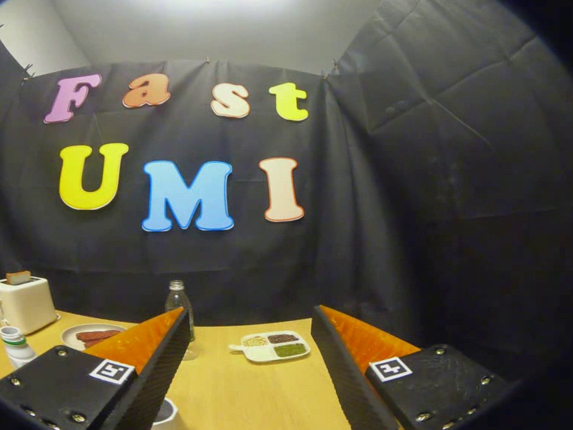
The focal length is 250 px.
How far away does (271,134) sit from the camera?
1012mm

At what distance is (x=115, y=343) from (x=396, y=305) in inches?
35.25

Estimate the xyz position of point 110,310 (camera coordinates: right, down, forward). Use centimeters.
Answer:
(-63.1, 41.1, 66.9)

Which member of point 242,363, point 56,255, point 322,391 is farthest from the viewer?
point 56,255

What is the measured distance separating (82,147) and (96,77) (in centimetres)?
47.5

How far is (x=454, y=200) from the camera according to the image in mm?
558

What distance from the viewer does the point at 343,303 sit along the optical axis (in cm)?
93.9

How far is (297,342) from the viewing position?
1.719 ft

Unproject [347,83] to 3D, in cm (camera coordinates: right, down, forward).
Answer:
(30.7, -69.4, 97.2)

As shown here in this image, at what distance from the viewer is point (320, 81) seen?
1136mm

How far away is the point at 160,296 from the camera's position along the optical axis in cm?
75.6

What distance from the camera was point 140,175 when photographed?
31.26 inches

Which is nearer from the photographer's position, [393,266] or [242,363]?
[242,363]

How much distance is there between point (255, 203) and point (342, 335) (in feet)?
2.778

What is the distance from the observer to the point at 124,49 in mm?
822

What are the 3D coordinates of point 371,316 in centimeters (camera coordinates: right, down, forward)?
(34.6, 44.9, 85.2)

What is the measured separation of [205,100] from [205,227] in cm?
64.6

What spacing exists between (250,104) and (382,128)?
1.948 ft

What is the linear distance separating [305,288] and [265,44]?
56.06 inches

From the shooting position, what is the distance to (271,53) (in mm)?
1089

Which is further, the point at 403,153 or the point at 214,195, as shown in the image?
the point at 214,195

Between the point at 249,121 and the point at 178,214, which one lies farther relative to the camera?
the point at 249,121

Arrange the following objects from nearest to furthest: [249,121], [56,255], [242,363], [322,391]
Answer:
[322,391] < [242,363] < [56,255] < [249,121]
